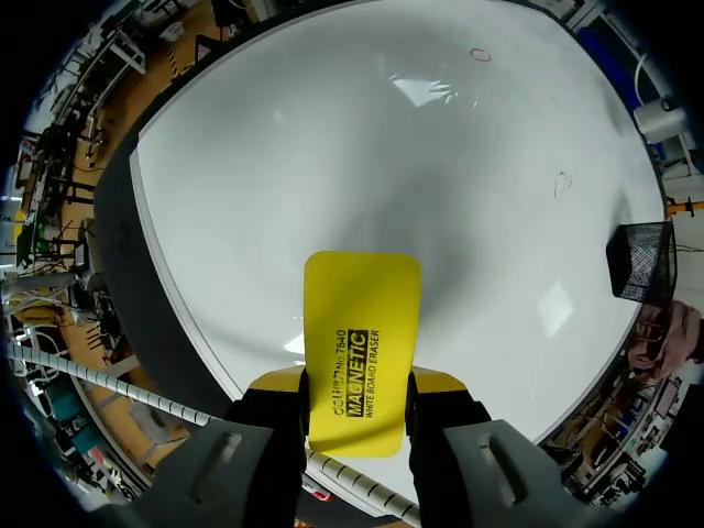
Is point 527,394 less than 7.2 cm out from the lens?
Nope

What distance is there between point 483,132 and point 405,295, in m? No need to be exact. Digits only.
0.16

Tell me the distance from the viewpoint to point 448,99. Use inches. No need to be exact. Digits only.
6

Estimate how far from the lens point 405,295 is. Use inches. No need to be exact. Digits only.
4

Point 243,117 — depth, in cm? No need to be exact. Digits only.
15

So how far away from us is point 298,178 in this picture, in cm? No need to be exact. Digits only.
15

